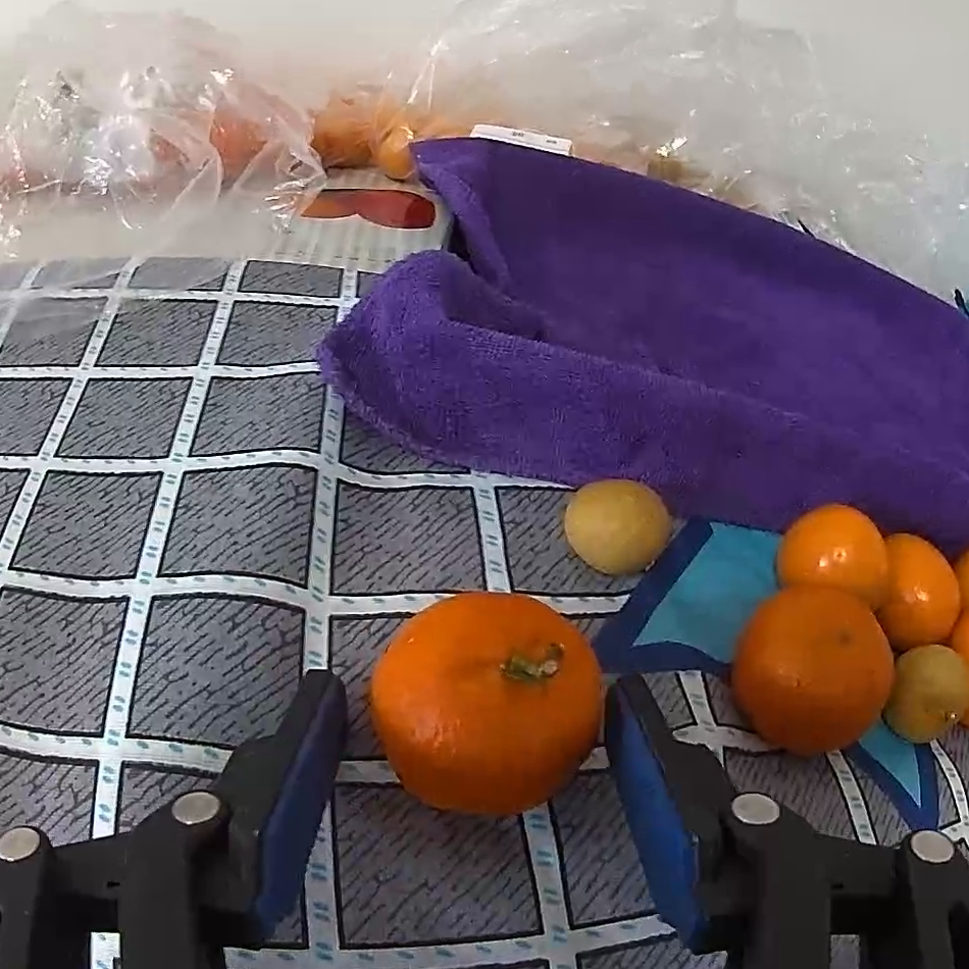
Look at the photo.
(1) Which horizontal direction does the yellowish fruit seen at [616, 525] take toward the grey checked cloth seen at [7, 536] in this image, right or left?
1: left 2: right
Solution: 1
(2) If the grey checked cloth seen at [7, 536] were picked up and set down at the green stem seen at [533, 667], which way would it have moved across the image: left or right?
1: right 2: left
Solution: 1
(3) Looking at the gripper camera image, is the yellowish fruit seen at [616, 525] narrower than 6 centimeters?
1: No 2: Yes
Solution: 2
